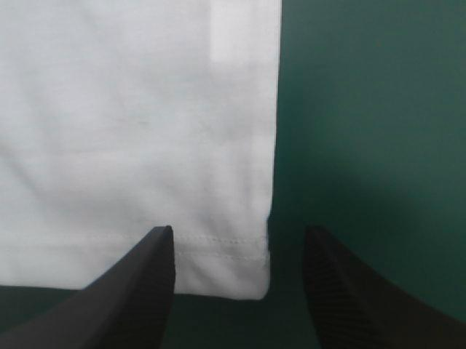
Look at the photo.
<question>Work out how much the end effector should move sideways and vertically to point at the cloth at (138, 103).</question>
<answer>Move 0.036 m to the left and 0.045 m up.</answer>
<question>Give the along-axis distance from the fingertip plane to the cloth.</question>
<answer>About 0.030 m.</answer>
